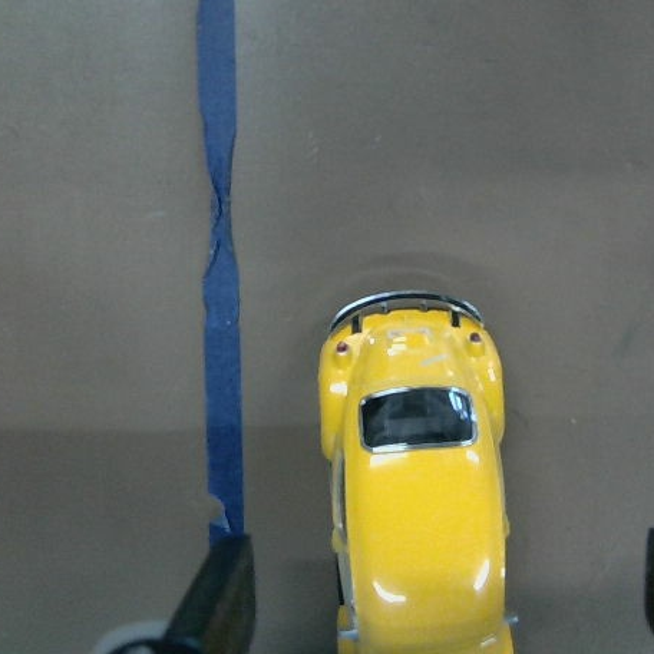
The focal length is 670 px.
### what sideways move puts the gripper in line with the yellow beetle car @ (419, 511) (cm)? Count left as positive.
0.6

### in gripper frame, up/down to the yellow beetle car @ (419, 511) (cm)? Use signs: + is down.
-1.3

